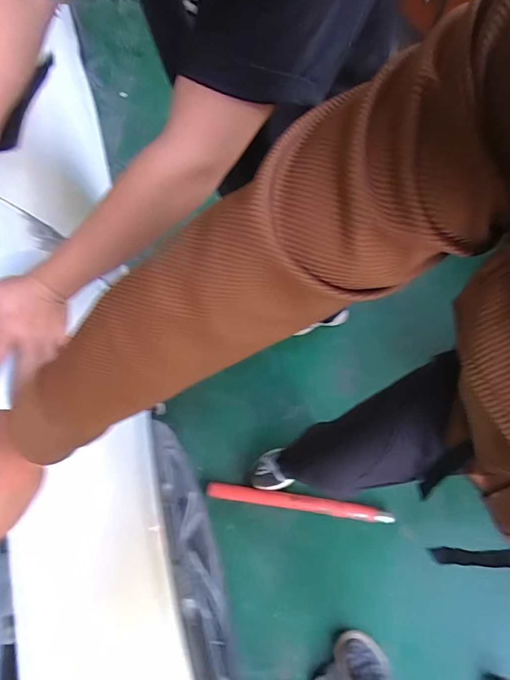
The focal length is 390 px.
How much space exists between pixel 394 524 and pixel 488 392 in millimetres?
1071

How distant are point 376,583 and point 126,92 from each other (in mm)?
2545

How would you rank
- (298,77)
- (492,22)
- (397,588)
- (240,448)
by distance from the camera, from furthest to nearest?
(240,448), (397,588), (298,77), (492,22)

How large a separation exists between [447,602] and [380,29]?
1313mm

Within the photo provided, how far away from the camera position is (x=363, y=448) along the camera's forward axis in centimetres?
66.7

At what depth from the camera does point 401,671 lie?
40.26 inches

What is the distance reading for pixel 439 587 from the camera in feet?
3.612

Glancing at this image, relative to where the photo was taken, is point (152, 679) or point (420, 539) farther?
point (420, 539)

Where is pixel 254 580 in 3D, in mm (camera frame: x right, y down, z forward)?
(-3, 684, 1117)

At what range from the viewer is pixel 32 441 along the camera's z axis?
0.325m

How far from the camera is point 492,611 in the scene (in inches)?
42.28

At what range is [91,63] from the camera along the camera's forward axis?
228.2cm

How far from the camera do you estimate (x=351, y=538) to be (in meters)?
1.142

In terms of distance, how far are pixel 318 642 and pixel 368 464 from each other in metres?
0.707

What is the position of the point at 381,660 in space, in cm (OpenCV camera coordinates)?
(31.8, 80.4, 98.9)

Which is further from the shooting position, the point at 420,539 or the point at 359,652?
the point at 420,539

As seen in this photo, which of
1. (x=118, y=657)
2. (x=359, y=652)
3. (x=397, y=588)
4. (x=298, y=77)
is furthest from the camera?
(x=397, y=588)

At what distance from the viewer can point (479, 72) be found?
0.176 meters

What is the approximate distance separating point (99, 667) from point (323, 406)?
95.2 cm

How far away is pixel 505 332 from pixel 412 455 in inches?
18.07

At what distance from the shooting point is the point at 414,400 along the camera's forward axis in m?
0.614

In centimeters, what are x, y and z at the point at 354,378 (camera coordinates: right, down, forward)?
(32.1, 12.6, 127.7)

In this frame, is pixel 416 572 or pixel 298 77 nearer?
pixel 298 77
